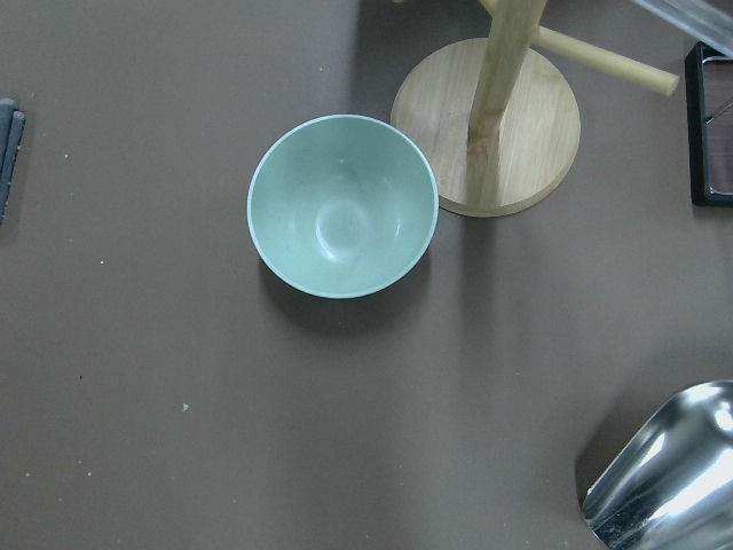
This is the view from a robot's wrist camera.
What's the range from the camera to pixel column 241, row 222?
0.43 meters.
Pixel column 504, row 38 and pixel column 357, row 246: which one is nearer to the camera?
Pixel column 504, row 38.
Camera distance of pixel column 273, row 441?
0.40 meters.
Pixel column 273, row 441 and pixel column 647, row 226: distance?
0.33 meters.
